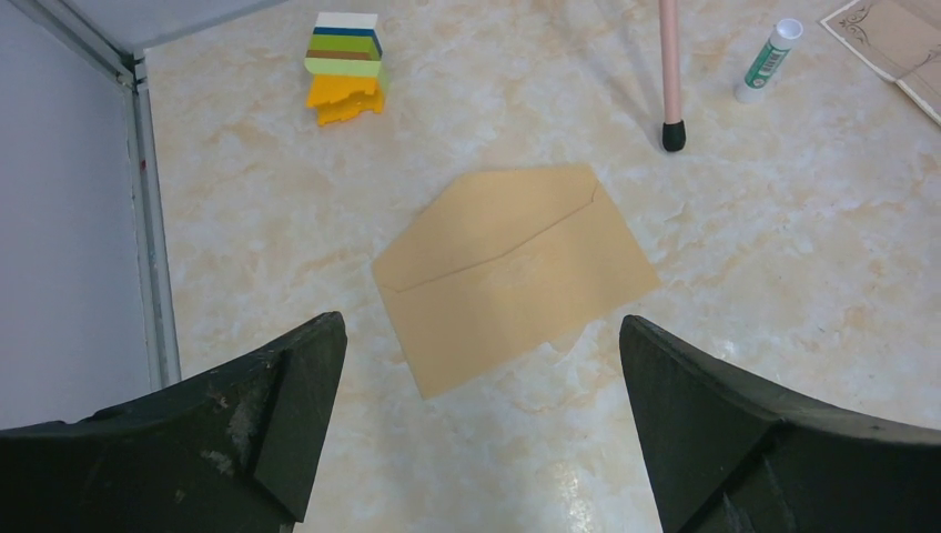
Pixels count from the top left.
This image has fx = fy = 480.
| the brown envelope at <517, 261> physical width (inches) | 8.6 |
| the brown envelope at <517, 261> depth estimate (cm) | 41.7 |
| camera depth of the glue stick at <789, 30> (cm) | 37.2 |
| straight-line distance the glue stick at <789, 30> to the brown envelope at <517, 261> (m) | 0.281 |
